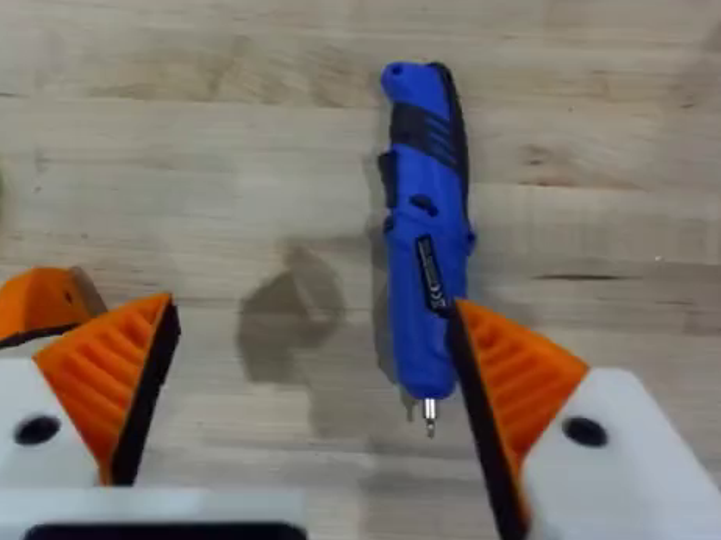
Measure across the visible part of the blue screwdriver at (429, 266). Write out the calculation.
Real size ≈ 20.2 cm
Edges: (419, 63), (437, 401)
Size in the image = √((437 - 419)² + (401 - 63)²) = 338 px
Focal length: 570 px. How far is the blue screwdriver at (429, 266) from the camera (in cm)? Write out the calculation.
Distance from the camera = focal length × real size / size in the image = 570 × 20.2 / 338 = 34.1 cm
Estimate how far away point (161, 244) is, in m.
0.382
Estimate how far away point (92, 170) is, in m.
0.385
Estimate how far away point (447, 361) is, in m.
0.331
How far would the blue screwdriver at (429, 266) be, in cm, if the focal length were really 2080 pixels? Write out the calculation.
Distance from the camera = focal length × real size / size in the image = 2080 × 20.2 / 338 = 124.3 cm
